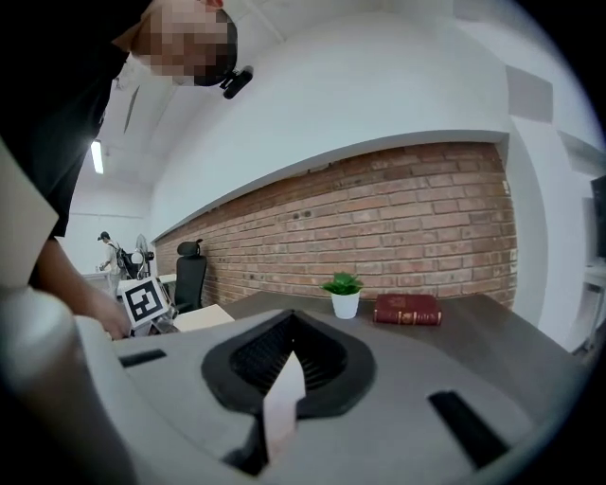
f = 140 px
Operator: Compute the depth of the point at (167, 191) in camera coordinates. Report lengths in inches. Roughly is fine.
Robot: 71in.
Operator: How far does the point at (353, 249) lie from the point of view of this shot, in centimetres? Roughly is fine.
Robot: 63cm.
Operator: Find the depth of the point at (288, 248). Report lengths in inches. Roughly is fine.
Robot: 32in.
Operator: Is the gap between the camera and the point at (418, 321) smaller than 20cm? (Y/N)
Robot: N.
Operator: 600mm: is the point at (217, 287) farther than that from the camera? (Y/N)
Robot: Y.
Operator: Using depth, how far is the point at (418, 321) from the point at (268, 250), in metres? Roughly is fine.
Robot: 0.80m.
